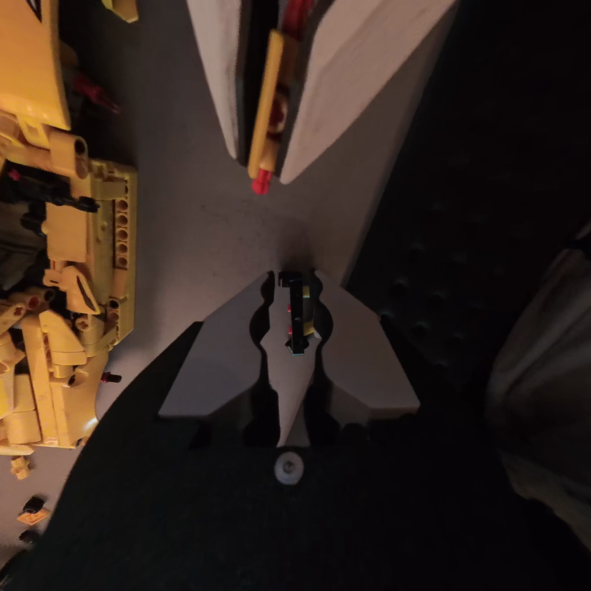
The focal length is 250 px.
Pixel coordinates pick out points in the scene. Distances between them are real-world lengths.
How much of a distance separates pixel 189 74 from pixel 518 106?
153 millimetres

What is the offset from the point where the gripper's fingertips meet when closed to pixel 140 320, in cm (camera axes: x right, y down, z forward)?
(-10.5, 3.1, 1.5)

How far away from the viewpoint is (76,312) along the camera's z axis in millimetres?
117

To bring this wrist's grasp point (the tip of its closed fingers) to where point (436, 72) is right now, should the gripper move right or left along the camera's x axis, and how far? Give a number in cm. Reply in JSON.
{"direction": "right", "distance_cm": 6.8}

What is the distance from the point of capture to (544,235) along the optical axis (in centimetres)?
13.1

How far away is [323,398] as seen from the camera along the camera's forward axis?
3.13 inches

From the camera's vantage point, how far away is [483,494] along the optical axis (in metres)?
0.05

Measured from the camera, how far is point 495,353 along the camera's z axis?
8.35 inches

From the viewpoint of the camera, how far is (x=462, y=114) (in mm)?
116

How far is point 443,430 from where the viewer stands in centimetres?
6.0

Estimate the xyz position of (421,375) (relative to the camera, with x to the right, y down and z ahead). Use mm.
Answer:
(37, 24, 74)

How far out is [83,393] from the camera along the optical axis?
13.6 centimetres

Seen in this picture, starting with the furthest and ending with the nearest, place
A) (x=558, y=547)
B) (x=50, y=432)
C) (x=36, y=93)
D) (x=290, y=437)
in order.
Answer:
(x=290, y=437), (x=50, y=432), (x=558, y=547), (x=36, y=93)

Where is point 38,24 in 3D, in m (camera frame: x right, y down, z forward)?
(-0.076, -0.080, 0.073)

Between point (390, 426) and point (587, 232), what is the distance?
0.23 metres

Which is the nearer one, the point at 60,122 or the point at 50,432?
the point at 60,122

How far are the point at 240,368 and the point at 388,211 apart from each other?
0.12 m

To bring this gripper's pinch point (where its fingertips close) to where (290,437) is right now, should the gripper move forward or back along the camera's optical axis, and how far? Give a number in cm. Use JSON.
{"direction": "forward", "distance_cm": 6.2}

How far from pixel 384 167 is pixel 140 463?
0.527 feet

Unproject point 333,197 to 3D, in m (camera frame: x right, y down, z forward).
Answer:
(0.022, -0.057, 0.143)

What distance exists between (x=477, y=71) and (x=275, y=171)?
120 mm

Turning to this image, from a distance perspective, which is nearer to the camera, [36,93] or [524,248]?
[36,93]

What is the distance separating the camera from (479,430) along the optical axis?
6.1cm

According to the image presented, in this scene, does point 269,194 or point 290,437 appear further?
point 290,437

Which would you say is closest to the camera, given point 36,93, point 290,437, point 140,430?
point 140,430

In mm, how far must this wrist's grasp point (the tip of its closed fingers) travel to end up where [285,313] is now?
33

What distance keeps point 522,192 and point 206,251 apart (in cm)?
17.2
